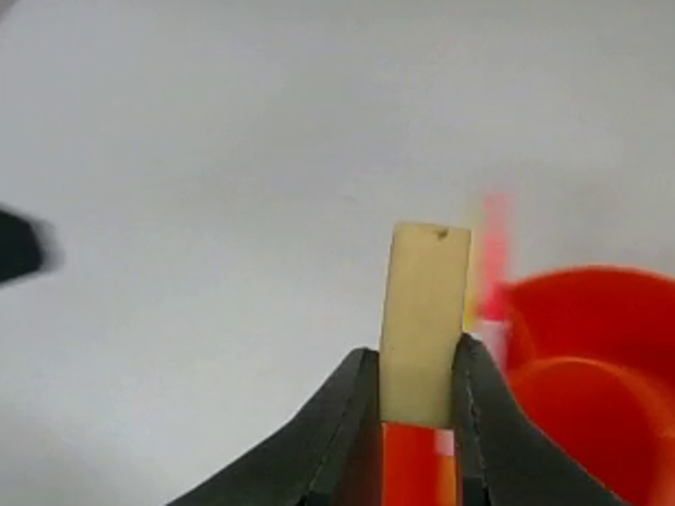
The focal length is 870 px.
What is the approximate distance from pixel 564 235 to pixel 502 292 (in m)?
0.12

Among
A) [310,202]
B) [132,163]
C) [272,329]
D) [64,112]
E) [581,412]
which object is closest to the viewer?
[581,412]

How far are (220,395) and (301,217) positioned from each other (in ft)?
0.35

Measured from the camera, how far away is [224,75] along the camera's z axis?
0.57 meters

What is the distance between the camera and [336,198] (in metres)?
0.48

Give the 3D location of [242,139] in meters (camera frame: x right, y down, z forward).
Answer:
(-0.056, -0.069, 0.537)

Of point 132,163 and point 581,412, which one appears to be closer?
point 581,412

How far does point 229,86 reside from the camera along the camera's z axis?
0.56 meters

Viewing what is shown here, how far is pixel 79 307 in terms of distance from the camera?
52.8cm

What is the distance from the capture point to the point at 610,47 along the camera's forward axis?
451 millimetres

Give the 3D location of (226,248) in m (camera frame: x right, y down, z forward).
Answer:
(-0.061, -0.002, 0.501)

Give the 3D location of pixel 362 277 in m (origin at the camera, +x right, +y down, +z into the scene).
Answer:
(0.014, 0.012, 0.451)

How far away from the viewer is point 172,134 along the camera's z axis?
56.6cm

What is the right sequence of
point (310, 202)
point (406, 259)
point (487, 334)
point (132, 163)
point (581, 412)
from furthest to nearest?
point (132, 163)
point (310, 202)
point (487, 334)
point (581, 412)
point (406, 259)

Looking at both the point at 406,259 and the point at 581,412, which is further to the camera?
the point at 581,412

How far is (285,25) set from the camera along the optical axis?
0.57 metres

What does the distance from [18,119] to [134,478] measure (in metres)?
0.31

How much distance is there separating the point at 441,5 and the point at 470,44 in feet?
0.13

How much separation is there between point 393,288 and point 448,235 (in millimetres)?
12

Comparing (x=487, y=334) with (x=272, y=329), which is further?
(x=272, y=329)

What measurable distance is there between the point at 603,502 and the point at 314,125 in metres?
0.45

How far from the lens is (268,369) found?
449 millimetres

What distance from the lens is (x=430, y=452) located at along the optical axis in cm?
30.8
